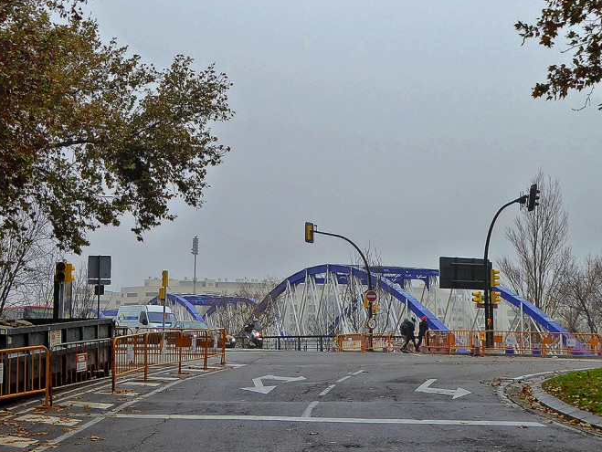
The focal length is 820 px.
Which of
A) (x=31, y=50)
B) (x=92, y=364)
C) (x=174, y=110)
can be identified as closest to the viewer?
(x=31, y=50)

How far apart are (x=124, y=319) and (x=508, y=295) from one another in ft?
86.9

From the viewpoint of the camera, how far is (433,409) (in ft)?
44.0

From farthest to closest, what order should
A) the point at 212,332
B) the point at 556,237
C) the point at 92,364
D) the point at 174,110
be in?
the point at 556,237 > the point at 212,332 > the point at 174,110 > the point at 92,364

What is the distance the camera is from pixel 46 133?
1859cm

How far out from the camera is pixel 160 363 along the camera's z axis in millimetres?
22029

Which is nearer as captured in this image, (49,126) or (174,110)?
(49,126)

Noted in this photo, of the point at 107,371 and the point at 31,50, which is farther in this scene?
the point at 107,371

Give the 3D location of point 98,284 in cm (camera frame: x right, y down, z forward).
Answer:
(-662, 191, 2662)

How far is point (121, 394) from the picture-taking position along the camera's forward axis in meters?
15.7

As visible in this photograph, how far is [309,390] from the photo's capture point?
644 inches

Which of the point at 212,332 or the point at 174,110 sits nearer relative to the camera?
the point at 174,110

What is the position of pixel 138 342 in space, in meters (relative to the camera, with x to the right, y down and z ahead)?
(-4.12, 2.96, 20.73)

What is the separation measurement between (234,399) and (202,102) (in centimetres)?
1128

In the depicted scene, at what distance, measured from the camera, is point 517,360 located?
30061 mm

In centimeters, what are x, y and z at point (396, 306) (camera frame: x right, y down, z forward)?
(798, 675, 6939)

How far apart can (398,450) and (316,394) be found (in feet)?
20.2

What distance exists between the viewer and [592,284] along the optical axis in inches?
2698

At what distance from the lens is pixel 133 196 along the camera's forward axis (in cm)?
2304

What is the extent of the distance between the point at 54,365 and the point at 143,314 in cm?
3051

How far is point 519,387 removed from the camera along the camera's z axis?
1743cm

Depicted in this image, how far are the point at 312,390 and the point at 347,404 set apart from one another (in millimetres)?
2310

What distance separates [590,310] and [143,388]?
6052 cm
